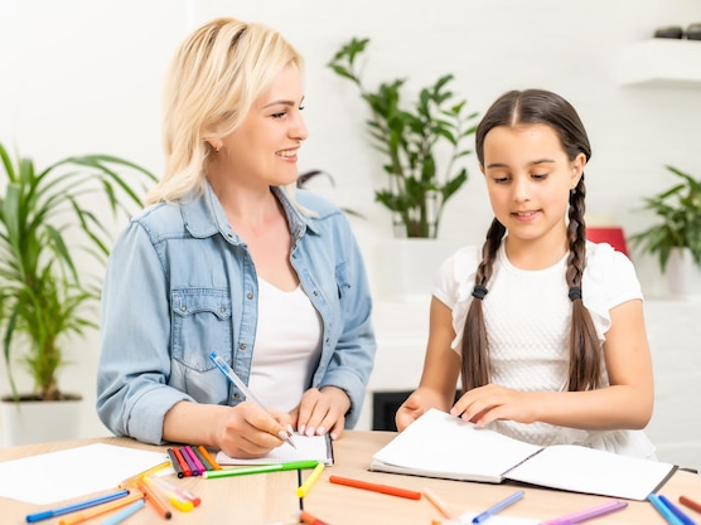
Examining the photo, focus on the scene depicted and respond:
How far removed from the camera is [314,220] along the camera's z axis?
1.81 meters

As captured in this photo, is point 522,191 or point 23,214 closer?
point 522,191

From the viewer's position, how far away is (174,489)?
1.14 meters

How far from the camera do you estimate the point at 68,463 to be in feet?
4.28

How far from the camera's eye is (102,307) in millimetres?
1621

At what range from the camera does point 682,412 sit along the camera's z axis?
323 cm

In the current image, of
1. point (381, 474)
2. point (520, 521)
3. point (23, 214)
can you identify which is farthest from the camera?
point (23, 214)

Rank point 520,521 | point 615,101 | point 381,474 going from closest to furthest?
point 520,521 → point 381,474 → point 615,101

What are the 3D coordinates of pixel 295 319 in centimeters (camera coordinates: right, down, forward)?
(-10, 10, 169)

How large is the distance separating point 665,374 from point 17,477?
248cm

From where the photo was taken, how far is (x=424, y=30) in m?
3.28

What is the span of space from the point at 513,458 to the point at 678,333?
2.16 m

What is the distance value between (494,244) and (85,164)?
147 centimetres

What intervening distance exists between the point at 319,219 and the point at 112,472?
0.72 m

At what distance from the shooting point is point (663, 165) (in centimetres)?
353

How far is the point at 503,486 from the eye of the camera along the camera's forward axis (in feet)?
3.95

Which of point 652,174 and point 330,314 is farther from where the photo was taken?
point 652,174

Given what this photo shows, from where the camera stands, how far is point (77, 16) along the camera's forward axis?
2.97m

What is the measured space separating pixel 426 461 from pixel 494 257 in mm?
522

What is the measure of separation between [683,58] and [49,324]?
7.59ft

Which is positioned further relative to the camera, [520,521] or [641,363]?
[641,363]

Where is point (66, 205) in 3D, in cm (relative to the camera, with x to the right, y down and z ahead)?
(-90, -18, 299)

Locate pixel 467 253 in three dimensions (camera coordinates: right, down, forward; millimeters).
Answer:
(212, -16, 1717)
